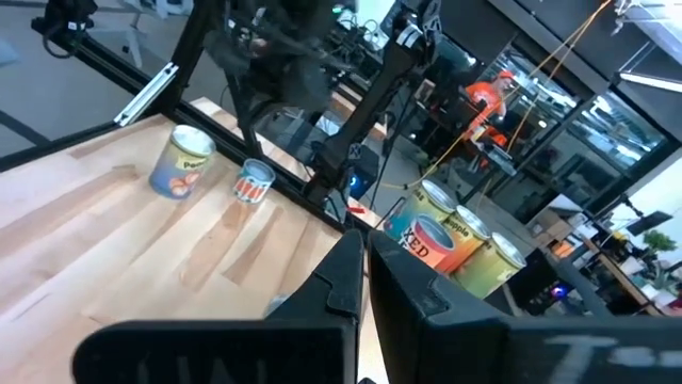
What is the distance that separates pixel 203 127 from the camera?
2.414 ft

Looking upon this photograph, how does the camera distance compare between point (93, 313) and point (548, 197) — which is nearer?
point (93, 313)

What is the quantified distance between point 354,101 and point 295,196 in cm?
103.6

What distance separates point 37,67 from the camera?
1927mm

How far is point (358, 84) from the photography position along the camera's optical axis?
1797 millimetres

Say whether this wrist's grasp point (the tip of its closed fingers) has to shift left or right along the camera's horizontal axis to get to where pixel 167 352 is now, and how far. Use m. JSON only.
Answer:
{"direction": "left", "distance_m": 0.028}

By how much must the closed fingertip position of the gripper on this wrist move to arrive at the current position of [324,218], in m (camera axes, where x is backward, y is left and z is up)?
(-0.656, 0.040, -0.038)

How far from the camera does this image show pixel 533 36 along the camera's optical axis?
4439mm

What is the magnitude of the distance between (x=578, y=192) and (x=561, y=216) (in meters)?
0.401

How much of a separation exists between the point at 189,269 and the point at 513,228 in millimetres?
5420

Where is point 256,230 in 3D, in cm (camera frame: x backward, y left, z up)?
(-61.1, 14.4, -6.7)

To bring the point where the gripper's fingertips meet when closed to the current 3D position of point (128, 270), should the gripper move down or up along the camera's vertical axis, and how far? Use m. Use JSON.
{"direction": "down", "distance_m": 0.075}

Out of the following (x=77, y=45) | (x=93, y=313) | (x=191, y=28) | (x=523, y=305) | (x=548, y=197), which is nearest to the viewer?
(x=93, y=313)

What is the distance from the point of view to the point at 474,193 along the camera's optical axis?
15.091 feet

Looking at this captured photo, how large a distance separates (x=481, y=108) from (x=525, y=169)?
49.58 inches

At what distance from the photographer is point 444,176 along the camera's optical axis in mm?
4587

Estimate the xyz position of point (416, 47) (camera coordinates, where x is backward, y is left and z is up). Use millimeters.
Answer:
(-578, -130, 242)

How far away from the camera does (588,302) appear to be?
9.910 feet

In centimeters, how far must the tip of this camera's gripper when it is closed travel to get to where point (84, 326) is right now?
37.3

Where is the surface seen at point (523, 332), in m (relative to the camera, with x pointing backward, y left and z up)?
(-0.035, -0.019, -0.014)

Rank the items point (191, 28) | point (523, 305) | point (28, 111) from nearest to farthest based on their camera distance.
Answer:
point (191, 28) < point (28, 111) < point (523, 305)

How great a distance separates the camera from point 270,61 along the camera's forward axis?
0.400 meters

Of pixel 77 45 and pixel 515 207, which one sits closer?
pixel 77 45

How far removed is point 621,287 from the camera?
10.438 ft

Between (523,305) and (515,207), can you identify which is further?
(515,207)

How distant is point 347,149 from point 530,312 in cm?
351.5

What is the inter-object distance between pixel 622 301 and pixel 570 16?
11.162 ft
